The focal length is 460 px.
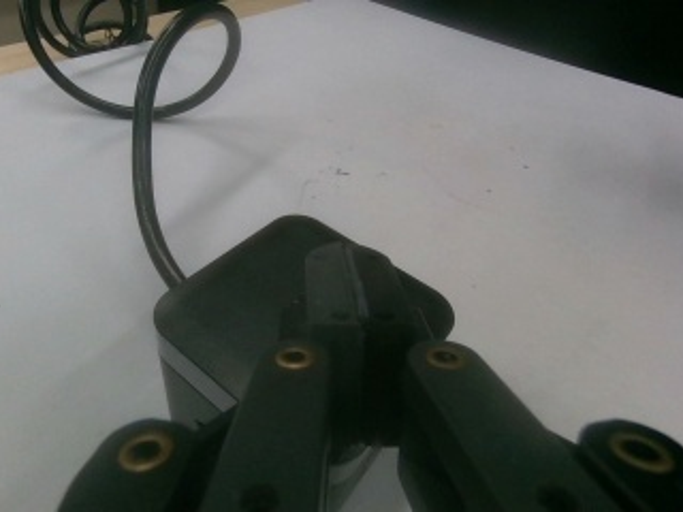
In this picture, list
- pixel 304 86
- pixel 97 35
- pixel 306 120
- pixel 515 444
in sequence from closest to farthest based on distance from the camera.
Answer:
pixel 515 444 < pixel 306 120 < pixel 304 86 < pixel 97 35

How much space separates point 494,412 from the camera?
62mm

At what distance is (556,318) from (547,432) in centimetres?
16.9

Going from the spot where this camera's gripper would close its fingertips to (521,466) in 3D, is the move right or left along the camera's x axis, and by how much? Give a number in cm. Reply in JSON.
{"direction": "right", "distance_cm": 2.1}

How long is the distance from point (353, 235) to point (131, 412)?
0.129m

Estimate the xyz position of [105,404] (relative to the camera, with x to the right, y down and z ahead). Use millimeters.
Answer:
(-78, 49, 147)

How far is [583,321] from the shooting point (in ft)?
0.709

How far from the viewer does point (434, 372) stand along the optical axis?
7.0cm

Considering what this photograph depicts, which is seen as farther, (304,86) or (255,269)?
(304,86)

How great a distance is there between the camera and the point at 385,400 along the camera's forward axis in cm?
8.1

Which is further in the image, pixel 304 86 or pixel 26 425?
pixel 304 86

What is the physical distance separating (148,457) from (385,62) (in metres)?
0.402

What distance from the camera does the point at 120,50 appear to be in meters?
0.342

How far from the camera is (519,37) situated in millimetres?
547

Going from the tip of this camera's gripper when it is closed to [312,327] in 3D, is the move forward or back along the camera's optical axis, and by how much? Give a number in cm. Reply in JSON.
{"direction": "back", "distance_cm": 3.4}

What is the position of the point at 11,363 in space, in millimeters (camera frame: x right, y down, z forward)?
(-115, 38, 150)

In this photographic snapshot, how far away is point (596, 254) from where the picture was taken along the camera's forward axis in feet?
0.832

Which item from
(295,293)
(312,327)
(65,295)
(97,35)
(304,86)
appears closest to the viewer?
(312,327)

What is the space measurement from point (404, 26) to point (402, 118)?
0.209 m

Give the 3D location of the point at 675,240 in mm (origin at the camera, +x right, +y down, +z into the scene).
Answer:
(187, -9, 277)

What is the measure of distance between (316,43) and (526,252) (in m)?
0.277

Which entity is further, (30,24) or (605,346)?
(30,24)

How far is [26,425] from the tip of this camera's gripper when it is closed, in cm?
11.1

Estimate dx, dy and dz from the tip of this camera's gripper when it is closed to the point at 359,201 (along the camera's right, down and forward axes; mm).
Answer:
(10, -37, 138)

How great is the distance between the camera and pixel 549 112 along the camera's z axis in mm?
380

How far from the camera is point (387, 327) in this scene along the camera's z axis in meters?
0.080

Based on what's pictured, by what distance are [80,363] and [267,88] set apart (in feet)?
0.794
